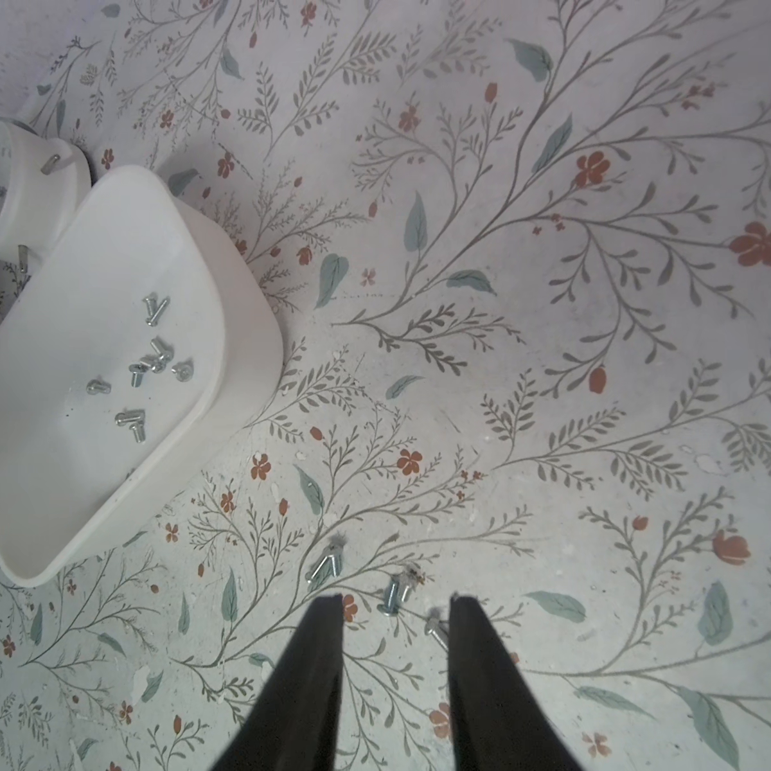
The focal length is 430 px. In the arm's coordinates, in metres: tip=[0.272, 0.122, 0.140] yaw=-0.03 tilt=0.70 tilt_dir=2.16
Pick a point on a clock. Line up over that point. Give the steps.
Clock: at (23, 186)
Spot straight below the gripper: (512, 511)
Gap right in the image ≈ -0.355 m
Gap up in the image ≈ 0.204 m
Image right, in the arm's axes = (cos(yaw), sin(yaw)) = (cos(-0.03), sin(-0.03)) = (1.000, -0.030)
Image up, in the arm's axes = (-sin(yaw), cos(yaw)) = (0.030, 1.000)
Move = gap right × image right + gap up × image up = -0.355 × (1.000, -0.030) + 0.204 × (0.030, 1.000) = (-0.349, 0.215) m
Target = tip + move = (0.272, 0.122) + (-0.349, 0.215) = (-0.077, 0.337) m
Distance to move = √((-0.349)² + 0.215²) = 0.410 m
Lined up to begin with (within 0.02 m)? 0.410 ≥ 0.02, so no
